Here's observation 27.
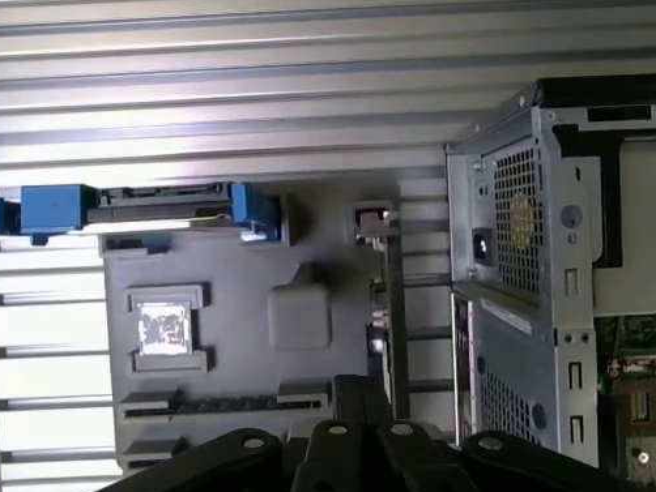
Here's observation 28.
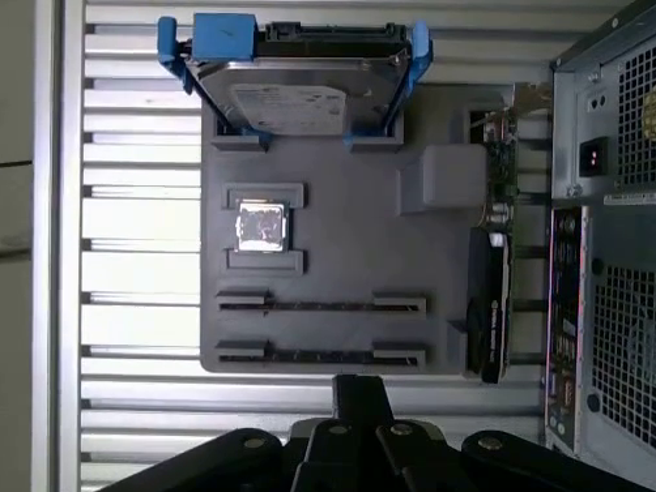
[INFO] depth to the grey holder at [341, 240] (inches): 14.6
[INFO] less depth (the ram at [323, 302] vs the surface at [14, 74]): ram at [323, 302]
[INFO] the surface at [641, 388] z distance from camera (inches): 10.4
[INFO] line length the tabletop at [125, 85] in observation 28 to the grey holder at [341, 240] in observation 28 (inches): 7.7
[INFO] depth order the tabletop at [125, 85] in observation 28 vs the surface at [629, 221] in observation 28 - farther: tabletop at [125, 85] in observation 28
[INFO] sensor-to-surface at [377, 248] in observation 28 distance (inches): 14.6
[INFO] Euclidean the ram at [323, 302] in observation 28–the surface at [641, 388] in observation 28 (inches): 7.8
